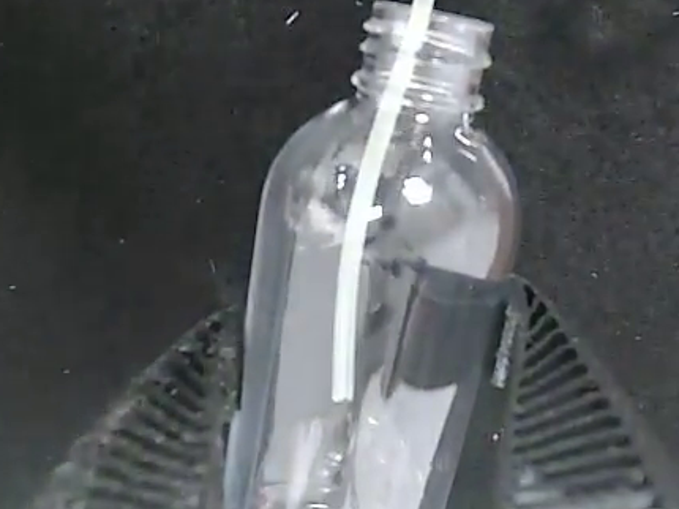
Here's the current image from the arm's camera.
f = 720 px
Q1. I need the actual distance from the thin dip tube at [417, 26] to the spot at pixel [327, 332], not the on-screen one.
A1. Approximately 5.0 centimeters.

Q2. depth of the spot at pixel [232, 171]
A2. Estimated at 15.1 centimeters.

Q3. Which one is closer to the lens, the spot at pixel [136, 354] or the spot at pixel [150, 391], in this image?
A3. It's the spot at pixel [150, 391].

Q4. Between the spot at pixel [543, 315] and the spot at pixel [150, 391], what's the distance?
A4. I get 6.4 centimeters.

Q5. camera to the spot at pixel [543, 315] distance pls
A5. Close to 11.9 centimeters.

